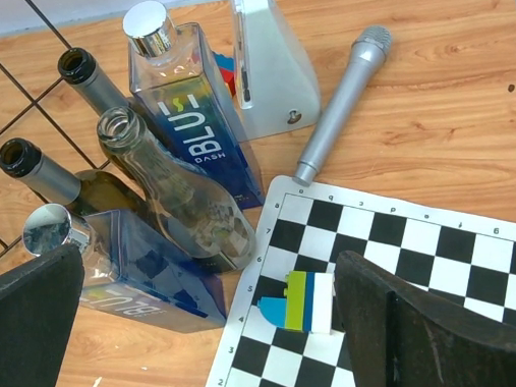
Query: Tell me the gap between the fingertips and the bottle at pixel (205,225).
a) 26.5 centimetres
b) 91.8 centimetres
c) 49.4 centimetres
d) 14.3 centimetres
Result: a)
